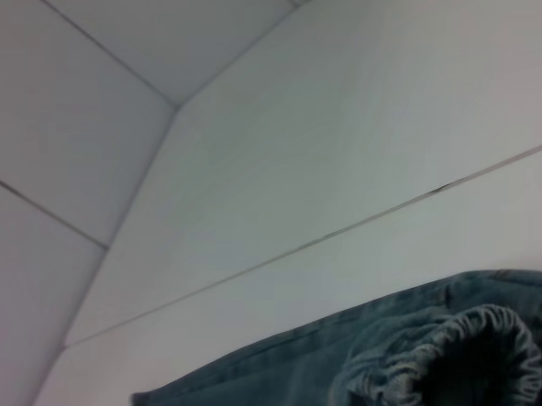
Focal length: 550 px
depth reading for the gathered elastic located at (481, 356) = 27.8 cm
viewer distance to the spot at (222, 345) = 51.8 cm
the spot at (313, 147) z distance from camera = 62.0 cm
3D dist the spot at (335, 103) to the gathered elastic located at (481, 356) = 41.9 cm
